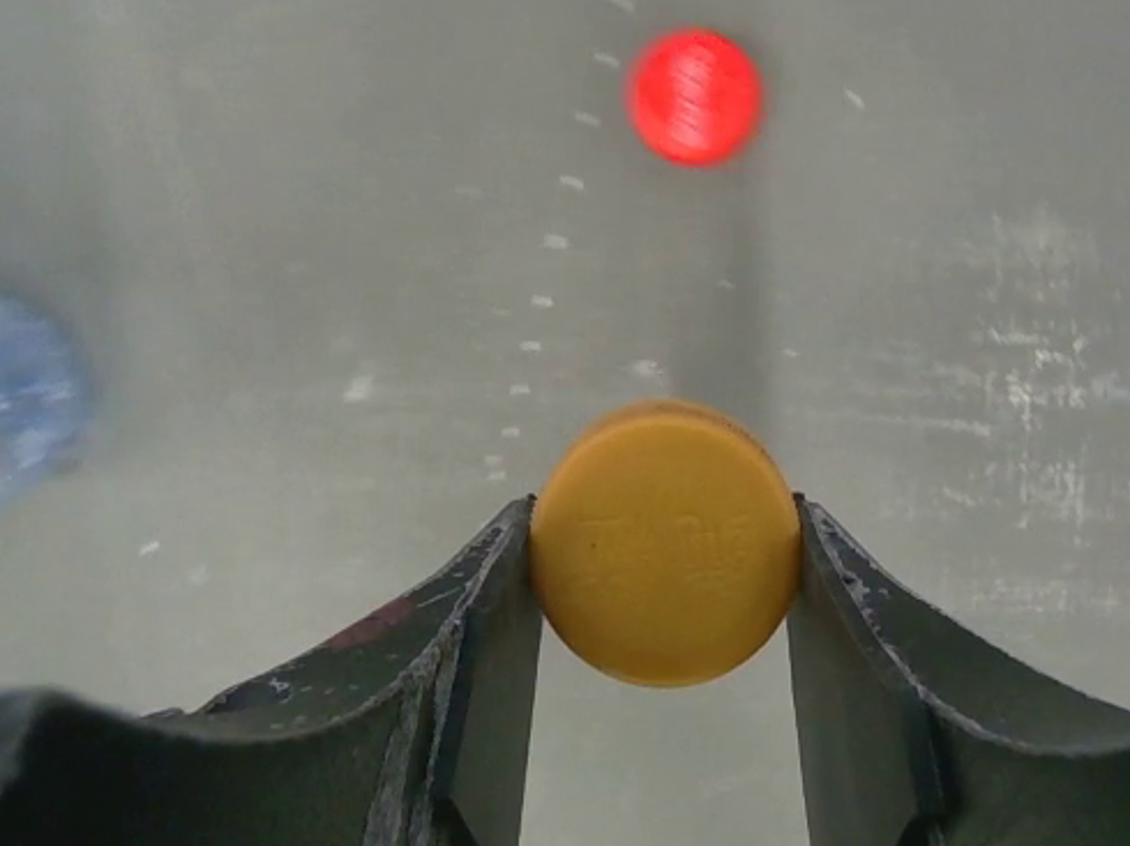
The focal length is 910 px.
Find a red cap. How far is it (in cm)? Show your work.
Position in the image: (697, 88)
Opposite edges: (694, 31), (694, 164)
Apparent size = 164 - 31 = 133 px
Actual size: about 2.9 cm
Depth = focal length * actual size / apparent size = 910 * 2.9 / 133 = 19.8 cm
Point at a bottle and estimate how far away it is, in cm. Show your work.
Position in the image: (19, 372)
Opposite edges: (23, 305), (23, 492)
Apparent size = 492 - 305 = 187 px
Actual size: about 5.0 cm
Depth = focal length * actual size / apparent size = 910 * 5.0 / 187 = 24.3 cm
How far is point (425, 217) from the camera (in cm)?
22.7
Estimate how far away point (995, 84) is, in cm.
20.5
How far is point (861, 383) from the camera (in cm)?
22.2
